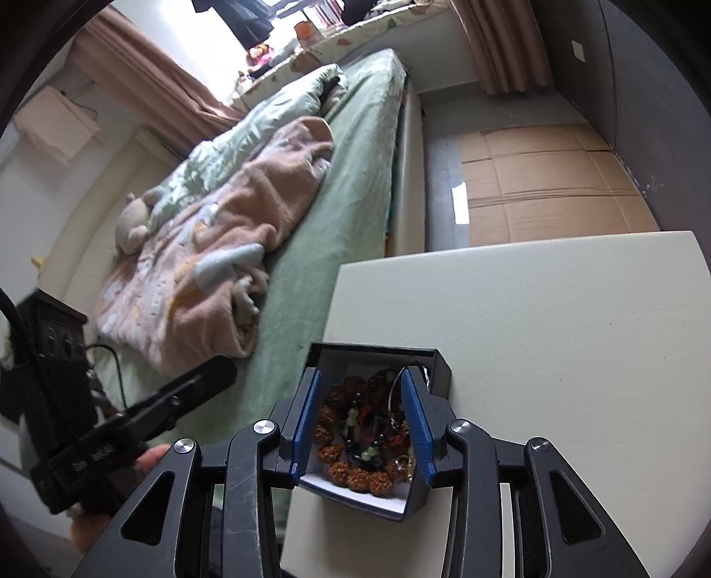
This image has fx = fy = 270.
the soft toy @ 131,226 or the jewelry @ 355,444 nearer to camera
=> The jewelry.
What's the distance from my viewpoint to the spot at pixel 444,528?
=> 5.8 in.
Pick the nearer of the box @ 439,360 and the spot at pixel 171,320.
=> The box @ 439,360.
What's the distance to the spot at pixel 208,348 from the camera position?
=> 12.3 in.
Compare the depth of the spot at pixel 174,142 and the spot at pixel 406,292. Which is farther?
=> The spot at pixel 174,142.
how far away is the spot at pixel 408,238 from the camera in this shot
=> 22.8 in.
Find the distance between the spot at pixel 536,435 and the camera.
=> 6.0 in.
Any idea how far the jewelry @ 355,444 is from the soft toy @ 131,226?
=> 59.8 in.
